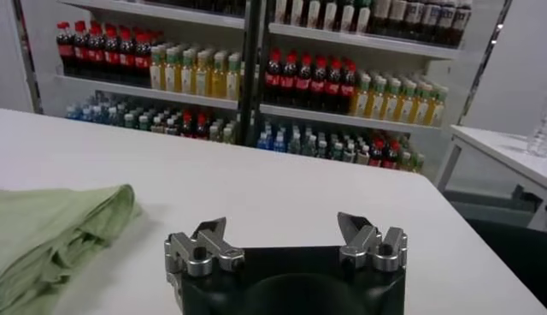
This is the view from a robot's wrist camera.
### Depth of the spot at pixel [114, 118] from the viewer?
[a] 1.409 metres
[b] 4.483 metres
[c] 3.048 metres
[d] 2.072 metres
a

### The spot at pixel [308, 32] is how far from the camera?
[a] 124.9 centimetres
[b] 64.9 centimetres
a

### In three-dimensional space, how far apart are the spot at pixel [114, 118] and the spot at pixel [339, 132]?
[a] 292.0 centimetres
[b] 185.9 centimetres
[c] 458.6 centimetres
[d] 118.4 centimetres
d

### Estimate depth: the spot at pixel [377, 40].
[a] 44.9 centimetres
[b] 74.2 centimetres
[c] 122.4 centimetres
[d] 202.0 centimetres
c

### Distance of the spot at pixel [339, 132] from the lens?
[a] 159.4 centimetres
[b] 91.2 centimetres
a

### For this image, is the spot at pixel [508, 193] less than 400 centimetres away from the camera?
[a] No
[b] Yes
b

